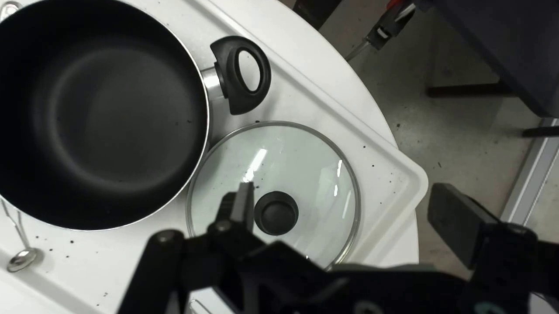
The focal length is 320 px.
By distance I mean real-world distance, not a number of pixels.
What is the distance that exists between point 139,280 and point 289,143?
0.381m

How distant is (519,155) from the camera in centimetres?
134.4

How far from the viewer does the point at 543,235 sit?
1.417 m

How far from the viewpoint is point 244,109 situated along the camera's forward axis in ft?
1.150

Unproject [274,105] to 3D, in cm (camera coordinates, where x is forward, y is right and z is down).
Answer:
(46.0, -0.9, -7.6)

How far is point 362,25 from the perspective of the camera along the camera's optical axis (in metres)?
1.218

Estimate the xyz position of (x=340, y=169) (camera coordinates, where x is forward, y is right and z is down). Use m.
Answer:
(0.470, 0.089, 0.016)

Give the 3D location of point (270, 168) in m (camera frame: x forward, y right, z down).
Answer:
(0.466, -0.013, 0.015)

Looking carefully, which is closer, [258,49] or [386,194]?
[258,49]

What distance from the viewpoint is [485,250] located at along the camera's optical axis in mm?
97

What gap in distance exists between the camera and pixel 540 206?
4.565 ft

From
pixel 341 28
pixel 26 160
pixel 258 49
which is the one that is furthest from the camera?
pixel 341 28

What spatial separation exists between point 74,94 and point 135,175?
135 millimetres

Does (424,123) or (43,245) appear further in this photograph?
(424,123)

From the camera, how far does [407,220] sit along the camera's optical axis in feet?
1.564

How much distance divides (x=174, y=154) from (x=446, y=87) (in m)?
1.128

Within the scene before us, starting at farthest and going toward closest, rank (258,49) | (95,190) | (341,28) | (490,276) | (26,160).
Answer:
(341,28)
(95,190)
(26,160)
(258,49)
(490,276)

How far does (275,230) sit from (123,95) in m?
0.282

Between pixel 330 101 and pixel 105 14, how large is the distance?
29.1 centimetres

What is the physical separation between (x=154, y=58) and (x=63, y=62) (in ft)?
0.375

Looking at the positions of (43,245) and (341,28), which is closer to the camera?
(43,245)

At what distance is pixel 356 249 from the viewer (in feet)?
1.598

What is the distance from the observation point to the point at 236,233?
0.371 feet
